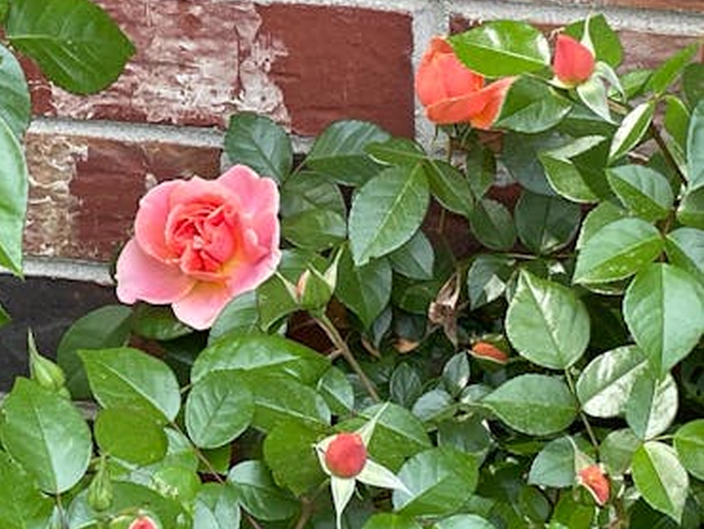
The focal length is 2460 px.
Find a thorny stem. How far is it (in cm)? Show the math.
Position in the image: (345, 352)
Edges: (316, 313), (377, 400)
Size in the image = √((377 - 316)² + (400 - 313)²) = 106 px
Actual size ≈ 3.9 cm
Distance from the camera = focal length × actual size / size in the image = 2460 × 3.9 / 106 = 90.5 cm
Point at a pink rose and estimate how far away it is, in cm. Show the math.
Position in the image: (200, 244)
Edges: (120, 299), (276, 191)
Size in the image = √((276 - 120)² + (299 - 191)²) = 190 px
Actual size ≈ 7.1 cm
Distance from the camera = focal length × actual size / size in the image = 2460 × 7.1 / 190 = 91.9 cm
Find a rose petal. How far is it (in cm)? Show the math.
Position in the image: (149, 278)
Edges: (117, 265), (187, 293)
Size in the image = √((187 - 117)² + (293 - 265)²) = 75 px
Actual size ≈ 2.9 cm
Distance from the camera = focal length × actual size / size in the image = 2460 × 2.9 / 75 = 95.1 cm
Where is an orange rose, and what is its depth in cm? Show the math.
Position in the image: (457, 88)
Edges: (421, 63), (495, 117)
Size in the image = √((495 - 421)² + (117 - 63)²) = 92 px
Actual size ≈ 3.3 cm
Distance from the camera = focal length × actual size / size in the image = 2460 × 3.3 / 92 = 88.2 cm
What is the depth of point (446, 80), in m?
0.897
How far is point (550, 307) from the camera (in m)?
0.878
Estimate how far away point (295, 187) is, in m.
0.970
